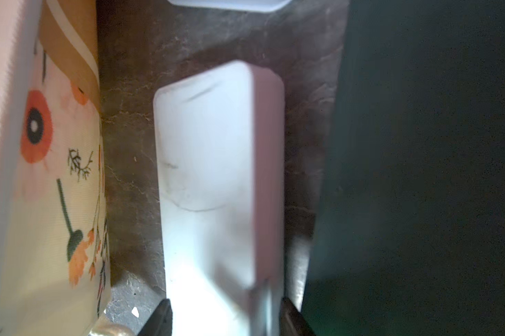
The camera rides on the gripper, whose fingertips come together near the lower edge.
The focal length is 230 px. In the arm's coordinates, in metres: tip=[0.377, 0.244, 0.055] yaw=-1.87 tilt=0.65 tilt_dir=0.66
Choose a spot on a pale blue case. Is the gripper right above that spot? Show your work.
Pale blue case: at (217, 142)
Going straight down, the gripper lands at: (231, 307)
Gap right in the image ~ -0.007 m
Gap up in the image ~ 0.066 m
Image right, in the arm's axes = (cos(yaw), sin(yaw)) = (cos(-1.87), sin(-1.87)) = (-0.295, -0.956)
Image up, in the arm's axes = (-sin(yaw), cos(yaw)) = (0.956, -0.295)
Move = gap right * image right + gap up * image up = -0.007 * (-0.295, -0.956) + 0.066 * (0.956, -0.295) = (0.065, -0.013) m
Target = tip + move = (0.377, 0.244) + (0.065, -0.013) = (0.442, 0.231) m
Distance to move = sqrt(0.065**2 + (-0.013)**2) = 0.066 m
Lined up (within 0.02 m)? 0.066 >= 0.02, so no
